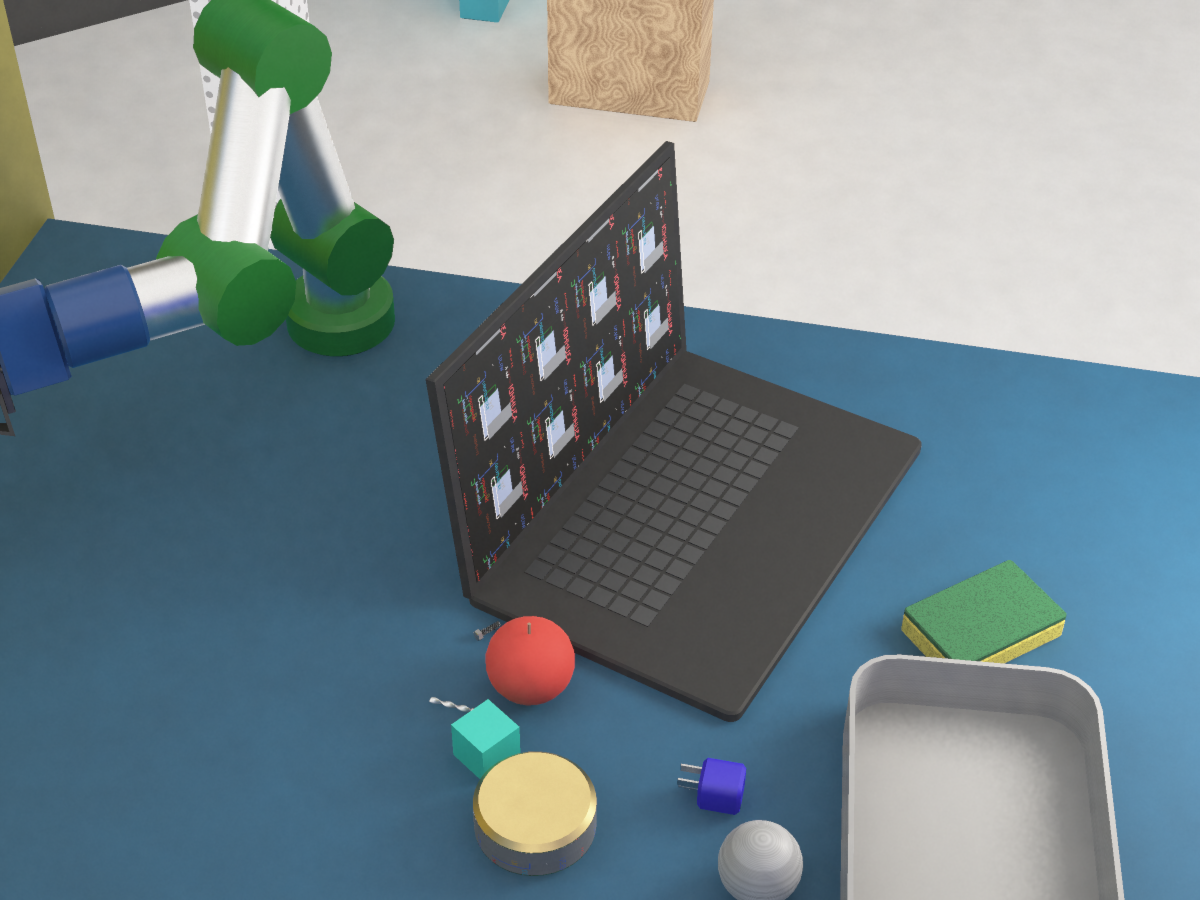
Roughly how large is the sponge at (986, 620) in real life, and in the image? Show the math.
Real size ≈ 11.0 cm
Endpoints: (921, 651), (1045, 593)
Apparent size = √((1045 - 921)² + (651 - 593)²) = 137 px
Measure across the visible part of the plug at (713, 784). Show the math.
Real size ≈ 4.7 cm
Endpoints: (678, 778), (743, 790)
Apparent size = √((743 - 678)² + (790 - 778)²) = 66 px
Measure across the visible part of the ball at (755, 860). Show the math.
Real size ≈ 5.5 cm
Endpoints: (718, 860), (802, 860)
Apparent size = 802 - 718 = 84 px
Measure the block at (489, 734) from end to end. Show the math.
Real size ≈ 4.9 cm
Endpoints: (457, 757), (511, 720)
Apparent size = √((511 - 457)² + (757 - 720)²) = 65 px
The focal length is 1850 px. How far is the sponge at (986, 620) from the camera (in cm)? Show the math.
Depth = focal length × real size / apparent size = 1850 × 11.0 / 137 = 148.5 cm
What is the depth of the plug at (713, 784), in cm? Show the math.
Depth = focal length × real size / apparent size = 1850 × 4.7 / 66 = 131.7 cm
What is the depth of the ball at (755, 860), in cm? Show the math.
Depth = focal length × real size / apparent size = 1850 × 5.5 / 84 = 121.1 cm
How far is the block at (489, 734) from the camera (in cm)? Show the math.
Depth = focal length × real size / apparent size = 1850 × 4.9 / 65 = 139.5 cm
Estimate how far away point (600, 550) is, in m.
1.47
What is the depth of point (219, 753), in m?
1.34
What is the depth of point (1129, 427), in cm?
160.3
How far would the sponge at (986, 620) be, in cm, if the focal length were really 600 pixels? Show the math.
Depth = focal length × real size / apparent size = 600 × 11.0 / 137 = 48.2 cm
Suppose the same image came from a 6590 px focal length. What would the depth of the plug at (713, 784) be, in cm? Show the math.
Depth = focal length × real size / apparent size = 6590 × 4.7 / 66 = 469.3 cm
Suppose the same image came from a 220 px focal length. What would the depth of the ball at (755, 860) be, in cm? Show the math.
Depth = focal length × real size / apparent size = 220 × 5.5 / 84 = 14.4 cm
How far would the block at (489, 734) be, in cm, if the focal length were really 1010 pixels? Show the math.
Depth = focal length × real size / apparent size = 1010 × 4.9 / 65 = 76.1 cm
